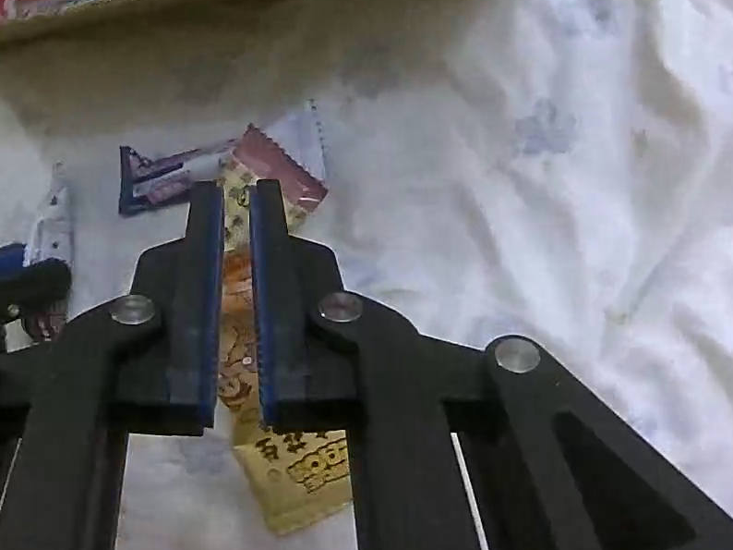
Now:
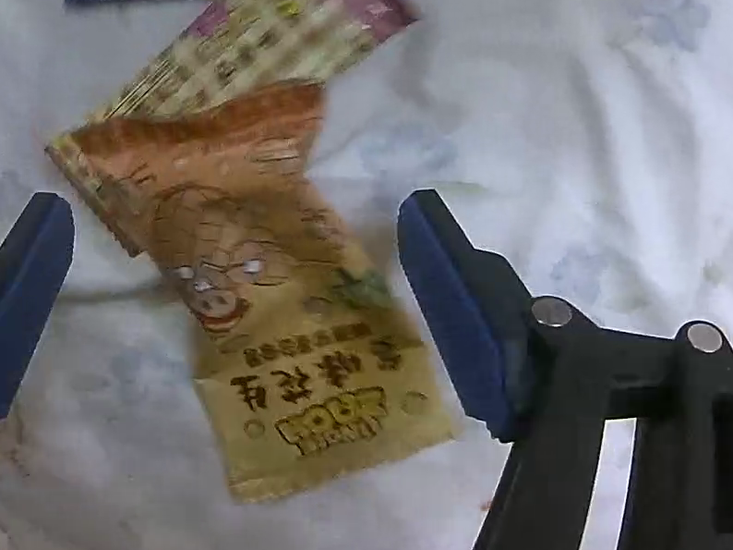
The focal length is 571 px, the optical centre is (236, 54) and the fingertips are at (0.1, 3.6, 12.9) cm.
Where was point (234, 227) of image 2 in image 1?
[229, 335]
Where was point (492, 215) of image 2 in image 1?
[415, 309]
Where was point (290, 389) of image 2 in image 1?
[291, 443]
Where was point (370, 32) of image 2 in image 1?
[301, 205]
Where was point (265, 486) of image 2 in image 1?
[290, 519]
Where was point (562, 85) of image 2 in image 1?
[453, 209]
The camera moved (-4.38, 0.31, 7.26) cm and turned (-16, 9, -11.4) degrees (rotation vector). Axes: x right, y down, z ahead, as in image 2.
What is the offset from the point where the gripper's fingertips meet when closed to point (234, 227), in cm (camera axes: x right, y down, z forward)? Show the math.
Same point in image 1: (229, 335)
Lens distortion: large, but it has little effect on this depth
Corrected for the turn = (229, 335) rotated by (16, -9, 11.4) degrees = (106, 146)
Shift in x = 106 - 234 = -128 px
Pixels from centre = 106 - 236 = -130 px
Depth = (focal length · move right - pixels from centre · move ahead) / shift = (571 · (-4.38) - (-130) · 7.26) / (-128) = (-2500.98 - (-943.8)) / (-128) = -1557.18 / (-128) = 12.2 cm
Right of the camera = (x - centre x) · depth / focal length = (234 - 236) · 12.2 / 571 = 0.0 cm
Down from the camera = (y - centre y) · depth / focal length = (227 - 54) · 12.2 / 571 = 3.7 cm
Offset = (right, down, depth) - fingertips = (0.0, 3.7, 12.2) - (0.1, 3.6, 12.9) = (-0.1, 0.1, -0.7) cm
If I closed now, would that point be between the fingertips? yes
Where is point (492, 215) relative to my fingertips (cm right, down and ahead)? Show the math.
Same point in image 1: (415, 309)
Lens distortion: large, but it has little effect on this depth
Corrected for the turn = (415, 309) rotated by (16, -9, 11.4) degrees = (277, 149)
Shift in x = 277 - 492 = -215 px
Pixels from centre = 277 - 236 = 41 px
Depth = (focal length · move right - pixels from centre · move ahead) / shift = (571 · (-4.38) - 41 · 7.26) / (-215) = (-2500.98 - 297.66) / (-215) = -2798.64 / (-215) = 13.0 cm
Right of the camera ≈ 6.5 cm
Down from the camera ≈ 4.1 cm
Offset = (right, down, depth) - fingertips = (6.5, 4.1, 13.0) - (0.1, 3.6, 12.9) = (6.4, 0.5, 0.1) cm
If I closed now, would that point be between the fingertips? no
